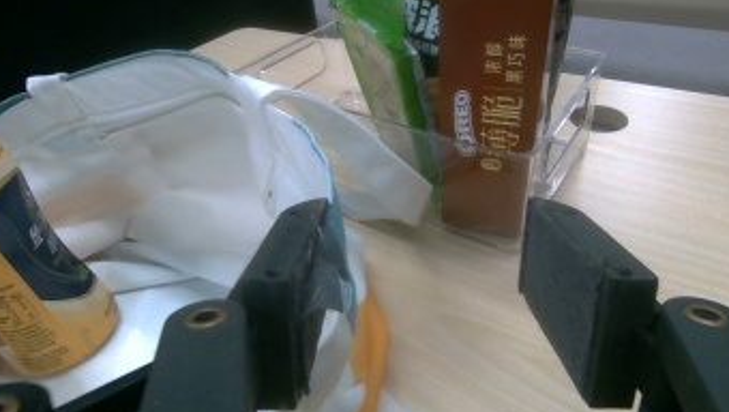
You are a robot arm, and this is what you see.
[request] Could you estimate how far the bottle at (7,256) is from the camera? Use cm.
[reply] Roughly 22.5 centimeters from the viewpoint.
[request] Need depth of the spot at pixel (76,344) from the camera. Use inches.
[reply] Somewhere near 10.3 inches.
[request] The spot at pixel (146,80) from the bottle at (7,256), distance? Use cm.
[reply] Close to 10.8 centimeters.
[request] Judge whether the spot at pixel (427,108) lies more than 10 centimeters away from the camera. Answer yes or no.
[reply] Yes
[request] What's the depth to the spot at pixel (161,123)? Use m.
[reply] 0.287 meters, roughly.
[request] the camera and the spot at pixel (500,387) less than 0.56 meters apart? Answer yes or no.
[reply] Yes
